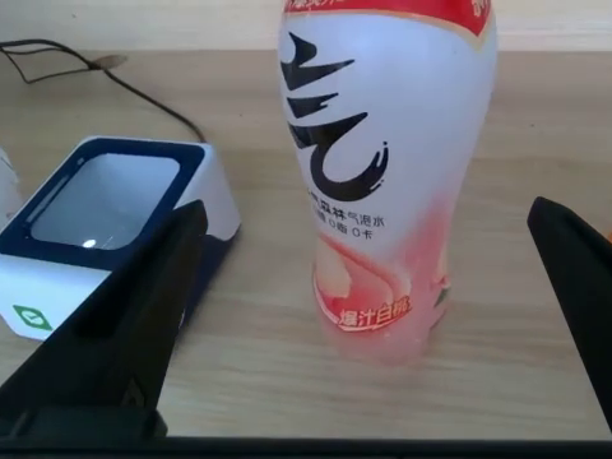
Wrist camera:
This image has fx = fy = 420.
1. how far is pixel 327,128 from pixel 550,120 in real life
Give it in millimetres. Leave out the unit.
329
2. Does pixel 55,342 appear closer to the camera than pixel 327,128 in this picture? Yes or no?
Yes
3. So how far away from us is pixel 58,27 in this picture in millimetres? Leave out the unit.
582
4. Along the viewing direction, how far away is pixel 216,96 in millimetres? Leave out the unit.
446
